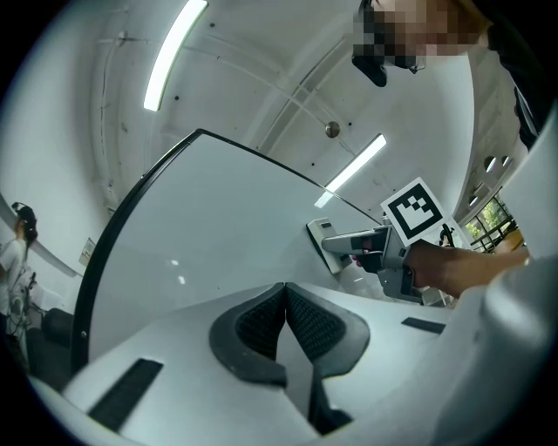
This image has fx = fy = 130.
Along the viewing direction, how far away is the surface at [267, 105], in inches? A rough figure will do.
58 in
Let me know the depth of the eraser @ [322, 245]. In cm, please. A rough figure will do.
24 cm
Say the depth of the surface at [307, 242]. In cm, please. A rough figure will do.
26 cm
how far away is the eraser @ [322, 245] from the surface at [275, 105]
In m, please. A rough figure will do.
2.05 m
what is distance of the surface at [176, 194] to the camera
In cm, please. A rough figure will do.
16 cm
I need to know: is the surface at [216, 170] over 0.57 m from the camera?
no
